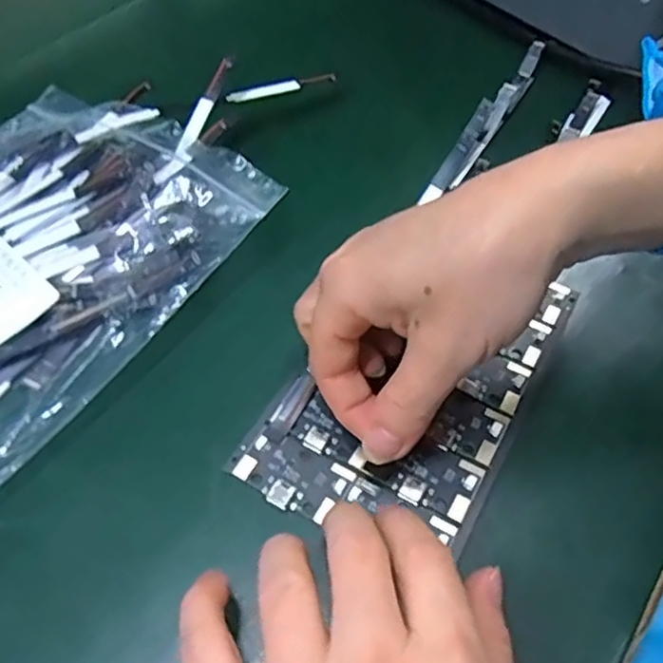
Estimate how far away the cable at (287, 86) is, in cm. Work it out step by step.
Endpoints: (224, 99), (335, 76)
True span ≈ 5.5 cm
Span in the image = sqrt((335 - 224)^2 + (99 - 76)^2) = 113 px
Focal length ≈ 640 px
Distance from the camera = focal length * true span / span in the image = 640 * 5.5 / 113 = 31.2 cm
